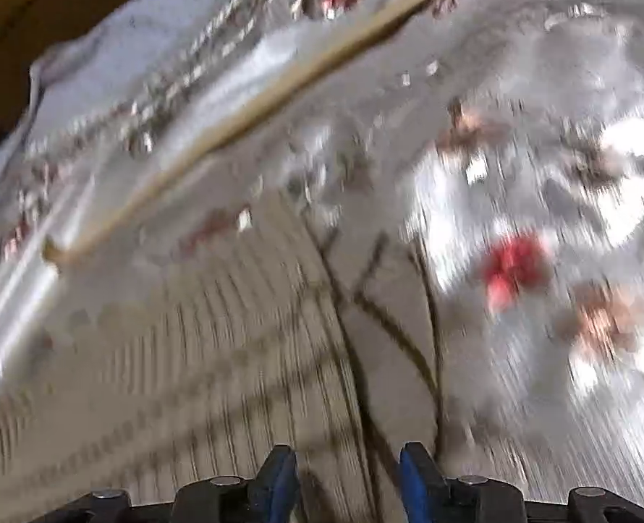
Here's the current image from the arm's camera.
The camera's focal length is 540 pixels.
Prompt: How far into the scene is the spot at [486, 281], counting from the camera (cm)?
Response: 20.2

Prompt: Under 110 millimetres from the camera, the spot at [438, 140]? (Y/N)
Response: N

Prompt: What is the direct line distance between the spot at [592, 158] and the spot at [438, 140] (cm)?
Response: 7.8

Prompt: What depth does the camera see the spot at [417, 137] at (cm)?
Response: 26.3

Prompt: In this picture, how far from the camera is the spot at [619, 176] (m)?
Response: 0.184

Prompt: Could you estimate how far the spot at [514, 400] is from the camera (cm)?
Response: 17.0

